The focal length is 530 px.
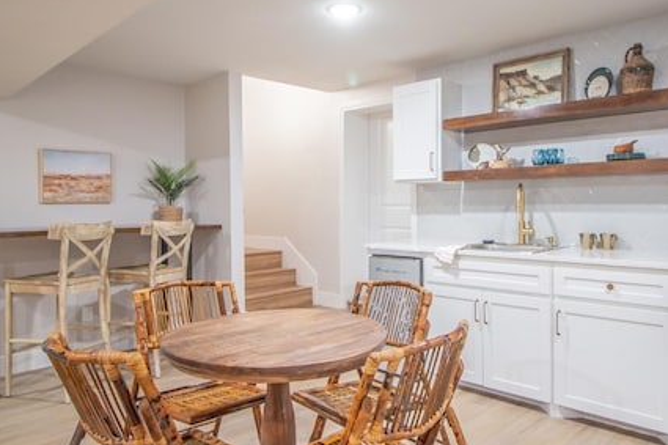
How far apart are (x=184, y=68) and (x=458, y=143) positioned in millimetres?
2243

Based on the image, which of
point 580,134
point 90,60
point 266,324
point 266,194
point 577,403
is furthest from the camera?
point 266,194

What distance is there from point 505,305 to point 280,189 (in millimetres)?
3598

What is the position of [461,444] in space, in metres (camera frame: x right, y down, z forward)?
(0.41, 0.70, 1.66)

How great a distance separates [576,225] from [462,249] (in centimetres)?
78

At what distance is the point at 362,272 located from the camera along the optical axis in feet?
17.8

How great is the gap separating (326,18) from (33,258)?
109 inches

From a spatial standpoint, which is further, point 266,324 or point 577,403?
point 577,403

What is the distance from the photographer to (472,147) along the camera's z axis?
3.92 metres

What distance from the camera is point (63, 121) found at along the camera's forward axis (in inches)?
164

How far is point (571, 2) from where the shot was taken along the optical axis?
287 centimetres

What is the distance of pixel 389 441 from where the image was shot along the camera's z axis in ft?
4.62

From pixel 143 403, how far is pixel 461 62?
3471mm

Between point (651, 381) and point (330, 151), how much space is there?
12.3 ft

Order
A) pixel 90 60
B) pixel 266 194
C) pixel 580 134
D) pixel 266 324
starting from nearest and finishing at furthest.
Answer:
pixel 266 324, pixel 580 134, pixel 90 60, pixel 266 194

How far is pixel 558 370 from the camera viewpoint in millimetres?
2890

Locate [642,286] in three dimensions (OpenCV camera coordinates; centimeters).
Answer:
(155, 32, 259)

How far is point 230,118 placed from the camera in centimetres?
441

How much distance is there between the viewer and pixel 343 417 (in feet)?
6.02

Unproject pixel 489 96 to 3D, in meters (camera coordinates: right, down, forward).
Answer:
(1.15, -0.92, 3.84)

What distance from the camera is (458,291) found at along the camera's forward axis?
3354mm

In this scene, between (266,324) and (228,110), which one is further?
(228,110)
